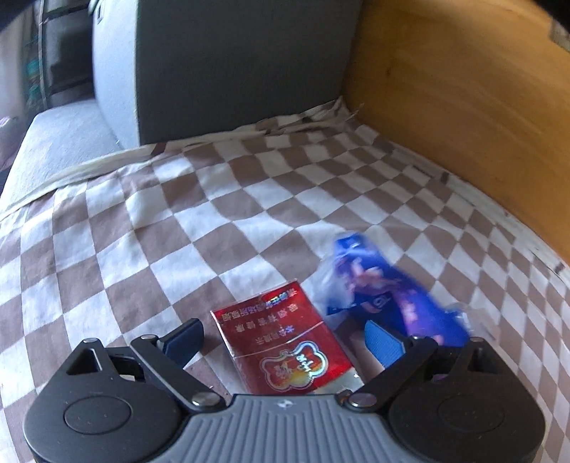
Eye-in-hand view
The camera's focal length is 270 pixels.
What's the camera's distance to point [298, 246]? 21.3 cm.
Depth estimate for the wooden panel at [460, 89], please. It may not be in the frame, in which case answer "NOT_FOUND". 26.4 cm.
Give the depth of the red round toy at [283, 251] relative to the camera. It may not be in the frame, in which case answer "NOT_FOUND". NOT_FOUND
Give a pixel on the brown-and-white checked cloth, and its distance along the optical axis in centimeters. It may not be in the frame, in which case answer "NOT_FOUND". [185, 228], 20.6 cm
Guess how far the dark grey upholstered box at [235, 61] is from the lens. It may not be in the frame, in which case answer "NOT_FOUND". 24.7 cm.
